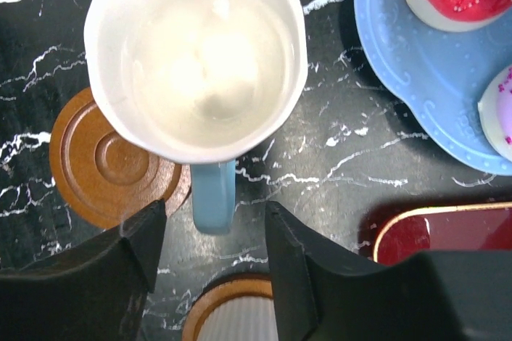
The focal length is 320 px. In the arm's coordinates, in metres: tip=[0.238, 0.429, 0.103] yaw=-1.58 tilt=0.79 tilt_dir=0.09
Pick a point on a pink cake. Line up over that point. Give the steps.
Pink cake: pixel (508, 103)
Where the gripper would land: (213, 207)
Error right in the picture ≈ 0.164 m
Error up in the picture ≈ 0.052 m
Picture right, in the arm's axes = (cos(yaw), sin(yaw)) = (cos(-1.58), sin(-1.58)) = (-0.009, -1.000)
Picture up, in the arm's axes = (-sin(yaw), cos(yaw)) = (1.000, -0.009)
Move = error right * picture right + error up * picture up = 0.164 * (-0.009, -1.000) + 0.052 * (1.000, -0.009) = (0.051, -0.164) m
Target = tip + move = (0.238, 0.429) + (0.051, -0.164) = (0.289, 0.265) m
Length of the move = sqrt(0.051^2 + (-0.164)^2) = 0.172 m
Already lined up (within 0.02 m)? 0.172 >= 0.02, so no
